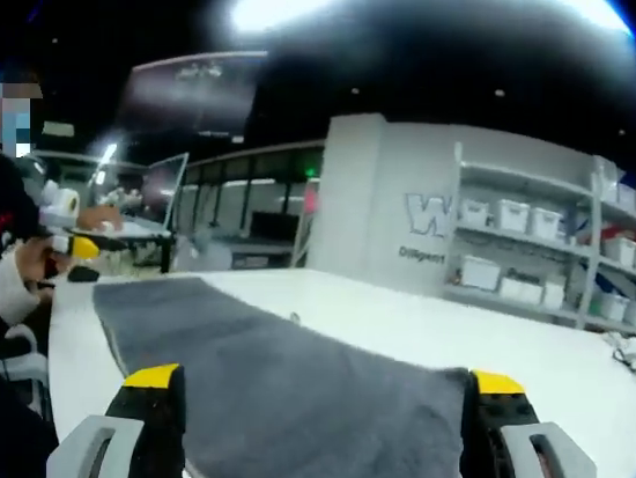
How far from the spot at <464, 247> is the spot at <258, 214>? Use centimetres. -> 302 cm.
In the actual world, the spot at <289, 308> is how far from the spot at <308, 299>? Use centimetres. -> 13 cm.
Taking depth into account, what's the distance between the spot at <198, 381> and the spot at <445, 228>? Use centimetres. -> 280 cm.
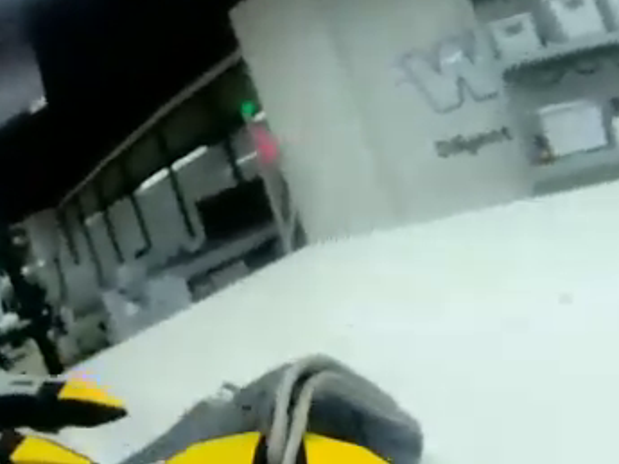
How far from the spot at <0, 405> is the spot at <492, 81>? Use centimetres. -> 272 cm.
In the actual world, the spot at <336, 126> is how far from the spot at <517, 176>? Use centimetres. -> 130 cm.
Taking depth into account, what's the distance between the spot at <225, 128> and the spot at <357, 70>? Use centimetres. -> 179 cm.
